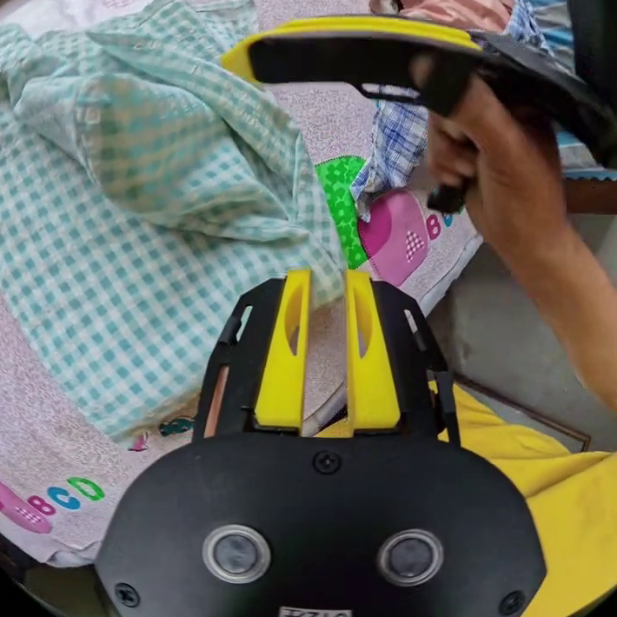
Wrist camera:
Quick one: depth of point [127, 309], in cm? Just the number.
15.8
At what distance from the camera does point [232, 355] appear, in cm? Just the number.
8.3
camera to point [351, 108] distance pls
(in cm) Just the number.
26.1
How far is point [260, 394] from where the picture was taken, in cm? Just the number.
7.3
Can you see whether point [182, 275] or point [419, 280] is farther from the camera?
point [419, 280]
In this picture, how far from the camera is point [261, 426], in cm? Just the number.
6.8
